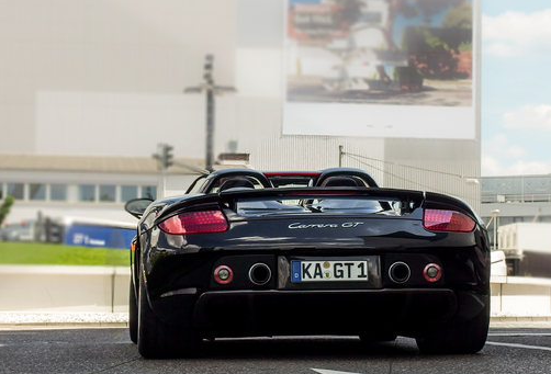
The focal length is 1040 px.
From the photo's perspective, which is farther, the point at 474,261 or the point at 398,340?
the point at 398,340

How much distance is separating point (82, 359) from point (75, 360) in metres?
0.06

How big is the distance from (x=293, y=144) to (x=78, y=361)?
4.74 meters

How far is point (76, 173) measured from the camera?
247ft

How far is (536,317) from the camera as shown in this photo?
1617cm

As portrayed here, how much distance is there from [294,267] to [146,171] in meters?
71.0

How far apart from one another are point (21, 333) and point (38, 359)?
11.3ft

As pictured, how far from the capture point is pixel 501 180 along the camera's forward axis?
9.46 meters

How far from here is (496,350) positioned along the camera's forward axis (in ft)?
18.1

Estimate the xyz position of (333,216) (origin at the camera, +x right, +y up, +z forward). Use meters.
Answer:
(0.26, -0.13, 4.71)

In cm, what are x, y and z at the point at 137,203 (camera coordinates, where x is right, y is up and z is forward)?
(-81, -10, 612)

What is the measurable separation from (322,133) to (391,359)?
485 cm

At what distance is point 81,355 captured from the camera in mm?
5481

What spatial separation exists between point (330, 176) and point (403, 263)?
84 cm

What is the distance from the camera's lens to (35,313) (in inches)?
714

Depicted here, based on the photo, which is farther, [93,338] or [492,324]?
[492,324]

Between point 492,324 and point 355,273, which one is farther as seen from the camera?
point 492,324

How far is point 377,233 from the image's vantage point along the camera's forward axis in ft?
15.3

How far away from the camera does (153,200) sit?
6.10 meters

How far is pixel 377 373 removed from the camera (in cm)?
433

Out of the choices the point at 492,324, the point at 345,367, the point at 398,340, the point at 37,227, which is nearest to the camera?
the point at 345,367

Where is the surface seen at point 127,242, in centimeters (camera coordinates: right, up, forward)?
(-132, -50, 929)

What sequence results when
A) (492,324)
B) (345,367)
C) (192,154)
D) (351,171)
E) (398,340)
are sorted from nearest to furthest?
(345,367), (351,171), (398,340), (492,324), (192,154)
